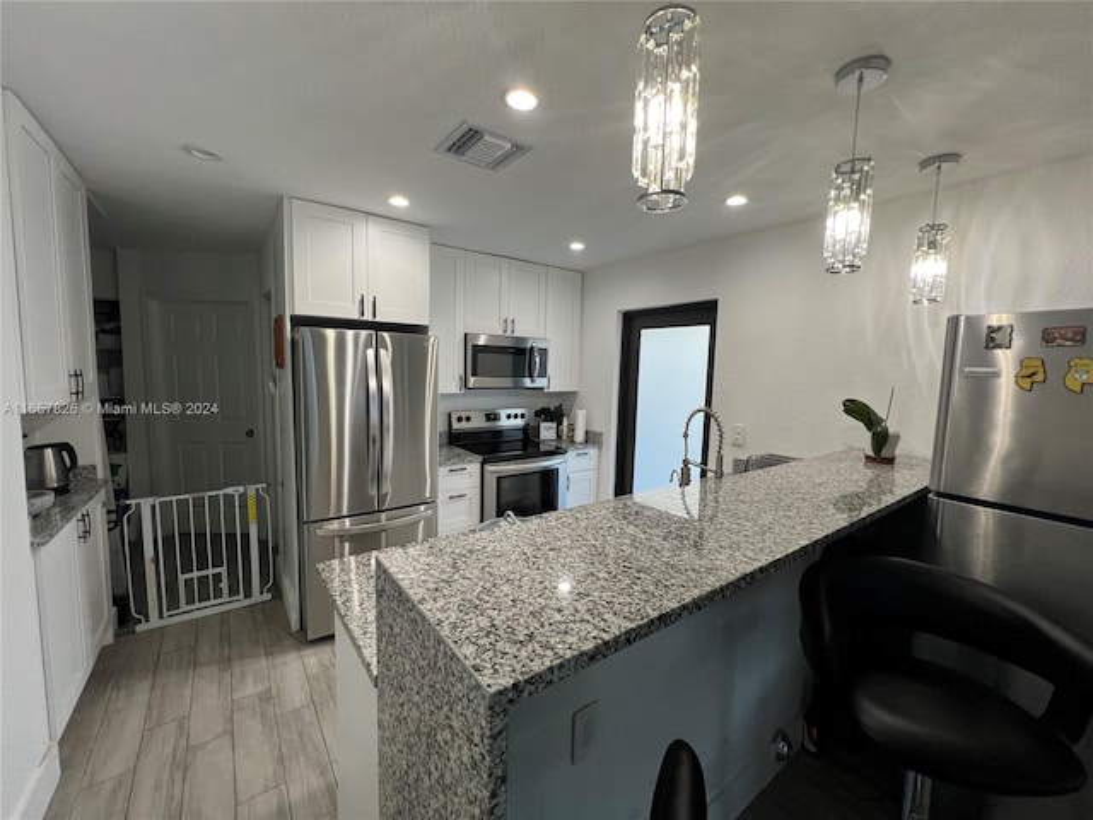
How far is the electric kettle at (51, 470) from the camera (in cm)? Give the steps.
Edges: (24, 466), (78, 466)
True size ≈ 24.7 cm
Apparent size = 78 − 24 = 54 px
Focal length ≈ 470 px
Distance from the camera = focal length × true size / apparent size = 470 × 24.7 / 54 = 215.0 cm
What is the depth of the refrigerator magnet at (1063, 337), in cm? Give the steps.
Edges: (1040, 336), (1086, 335)
True size ≈ 13.1 cm
Apparent size = √((1086 − 1040)² + (336 − 335)²) = 46 px
Distance from the camera = focal length × true size / apparent size = 470 × 13.1 / 46 = 133.8 cm
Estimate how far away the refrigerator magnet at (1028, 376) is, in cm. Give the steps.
Edges: (1030, 356), (1030, 391)
True size ≈ 10.6 cm
Apparent size = 391 − 356 = 35 px
Distance from the camera = focal length × true size / apparent size = 470 × 10.6 / 35 = 142.3 cm
